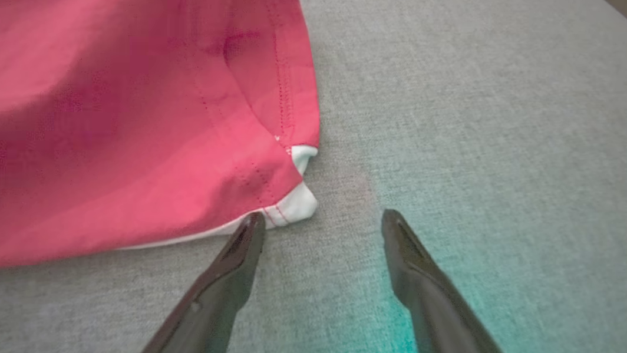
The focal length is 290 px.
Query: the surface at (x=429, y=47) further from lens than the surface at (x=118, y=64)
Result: Yes.
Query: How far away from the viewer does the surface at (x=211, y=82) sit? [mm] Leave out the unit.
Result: 125
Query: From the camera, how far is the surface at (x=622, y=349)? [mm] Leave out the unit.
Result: 93
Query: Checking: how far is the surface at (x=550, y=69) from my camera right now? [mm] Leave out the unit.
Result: 160
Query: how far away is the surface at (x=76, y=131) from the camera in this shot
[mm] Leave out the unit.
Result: 102
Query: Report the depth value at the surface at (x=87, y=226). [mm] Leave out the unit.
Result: 96
